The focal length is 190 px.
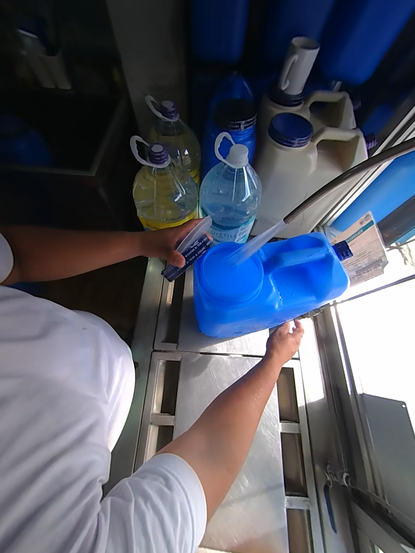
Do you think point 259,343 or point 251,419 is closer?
point 251,419

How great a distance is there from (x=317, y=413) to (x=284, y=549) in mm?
338

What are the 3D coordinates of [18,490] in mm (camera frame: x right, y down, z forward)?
(-138, 156, 139)

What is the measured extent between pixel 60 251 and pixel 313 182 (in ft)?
2.37

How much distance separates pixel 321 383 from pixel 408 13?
44.98 inches

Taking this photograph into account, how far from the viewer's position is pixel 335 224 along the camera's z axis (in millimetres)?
928

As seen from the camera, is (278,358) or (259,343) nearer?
(278,358)

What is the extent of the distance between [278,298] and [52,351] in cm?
38.2

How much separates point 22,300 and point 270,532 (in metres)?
0.82

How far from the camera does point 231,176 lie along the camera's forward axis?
518mm

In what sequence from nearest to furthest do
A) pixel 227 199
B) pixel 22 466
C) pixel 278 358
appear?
pixel 22 466
pixel 278 358
pixel 227 199

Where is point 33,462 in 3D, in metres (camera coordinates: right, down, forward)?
(-0.143, 0.153, 0.156)

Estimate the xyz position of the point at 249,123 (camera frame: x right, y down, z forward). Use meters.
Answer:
(0.119, -0.431, 0.534)

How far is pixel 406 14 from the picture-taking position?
1.758ft

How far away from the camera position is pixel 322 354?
0.70 meters

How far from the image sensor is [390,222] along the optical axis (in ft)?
3.06

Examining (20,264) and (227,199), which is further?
(227,199)

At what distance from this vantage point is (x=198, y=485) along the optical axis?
22.4 cm

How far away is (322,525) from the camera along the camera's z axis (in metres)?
0.52

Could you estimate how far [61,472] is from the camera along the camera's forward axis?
0.16 meters

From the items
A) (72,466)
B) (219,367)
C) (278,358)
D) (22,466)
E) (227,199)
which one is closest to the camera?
(22,466)

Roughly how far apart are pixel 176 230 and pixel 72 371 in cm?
28.2

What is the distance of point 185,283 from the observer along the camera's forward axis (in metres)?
0.80
